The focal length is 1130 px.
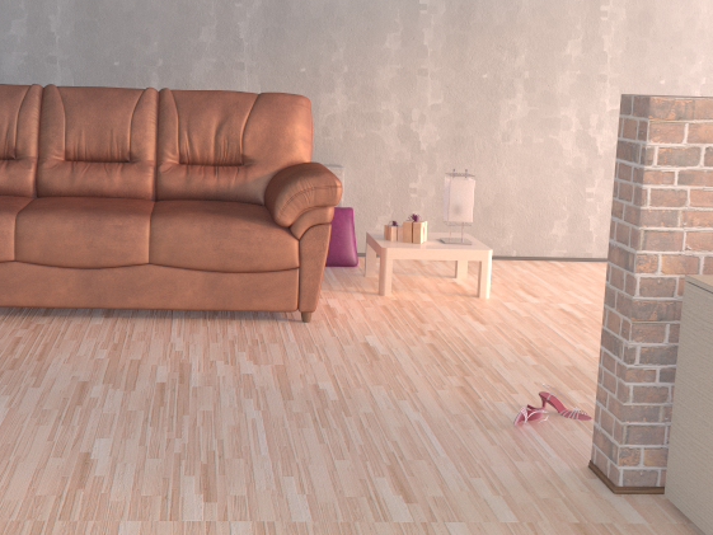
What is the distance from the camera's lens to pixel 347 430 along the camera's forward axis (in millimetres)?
3485

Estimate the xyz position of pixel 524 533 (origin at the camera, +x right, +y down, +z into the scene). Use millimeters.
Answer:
(406, 646, 2794)

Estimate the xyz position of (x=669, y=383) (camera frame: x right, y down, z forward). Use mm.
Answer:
(824, 305, 3056)

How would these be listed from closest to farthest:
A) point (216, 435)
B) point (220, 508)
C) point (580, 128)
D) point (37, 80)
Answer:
point (220, 508) → point (216, 435) → point (37, 80) → point (580, 128)

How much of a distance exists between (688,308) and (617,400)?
0.34 m

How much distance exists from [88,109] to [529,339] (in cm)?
231

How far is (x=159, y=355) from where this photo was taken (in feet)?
13.9

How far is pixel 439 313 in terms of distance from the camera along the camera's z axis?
5201 mm

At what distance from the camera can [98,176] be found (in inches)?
205

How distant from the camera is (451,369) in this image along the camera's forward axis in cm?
425

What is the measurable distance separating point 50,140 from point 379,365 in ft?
6.76

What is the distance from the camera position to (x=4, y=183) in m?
5.14

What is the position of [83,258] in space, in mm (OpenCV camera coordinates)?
(-1144, -37, 4654)

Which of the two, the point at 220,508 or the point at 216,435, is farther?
the point at 216,435

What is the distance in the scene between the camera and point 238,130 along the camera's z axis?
537 centimetres

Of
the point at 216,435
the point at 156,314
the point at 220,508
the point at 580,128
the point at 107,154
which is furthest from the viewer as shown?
the point at 580,128

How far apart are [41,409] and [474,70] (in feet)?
12.4

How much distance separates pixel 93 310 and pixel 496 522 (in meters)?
2.59

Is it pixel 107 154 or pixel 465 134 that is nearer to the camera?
pixel 107 154

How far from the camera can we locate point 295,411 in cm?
365

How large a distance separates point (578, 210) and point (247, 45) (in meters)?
2.18

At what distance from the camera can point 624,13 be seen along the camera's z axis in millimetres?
6580

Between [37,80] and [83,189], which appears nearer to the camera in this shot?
[83,189]
